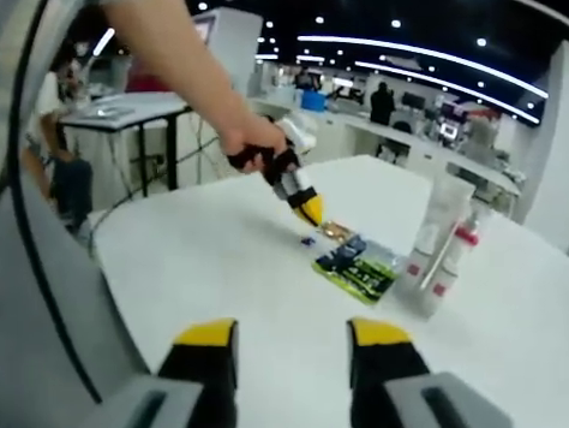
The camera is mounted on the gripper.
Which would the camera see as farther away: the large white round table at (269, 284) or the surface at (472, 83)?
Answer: The surface at (472, 83).
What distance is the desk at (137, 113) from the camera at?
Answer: 42 centimeters.
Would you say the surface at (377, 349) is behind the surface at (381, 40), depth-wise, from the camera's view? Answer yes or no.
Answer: No.
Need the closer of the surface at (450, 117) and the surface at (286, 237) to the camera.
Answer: The surface at (286, 237).
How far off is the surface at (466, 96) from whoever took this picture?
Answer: 416 centimeters.
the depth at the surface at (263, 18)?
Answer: 407 centimeters.
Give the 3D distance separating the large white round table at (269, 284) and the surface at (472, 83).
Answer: 638 centimeters.
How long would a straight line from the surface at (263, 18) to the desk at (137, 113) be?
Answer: 531 centimeters.
